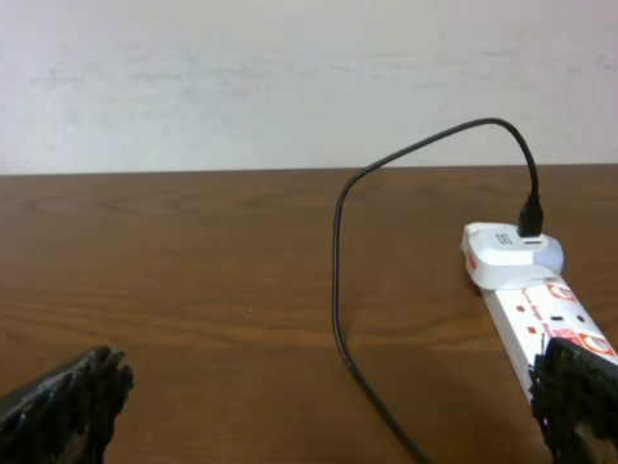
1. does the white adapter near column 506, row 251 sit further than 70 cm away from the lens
Nope.
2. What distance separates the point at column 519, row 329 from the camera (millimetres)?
Close to 287 mm.
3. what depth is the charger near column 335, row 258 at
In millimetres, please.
The charger near column 335, row 258 sits about 400 mm away.
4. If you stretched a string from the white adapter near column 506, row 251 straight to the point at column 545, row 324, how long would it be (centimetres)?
roughly 6.0 cm
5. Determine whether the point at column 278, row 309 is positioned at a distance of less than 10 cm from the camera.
Nope.
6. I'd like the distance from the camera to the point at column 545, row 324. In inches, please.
It's roughly 11.2 in from the lens.
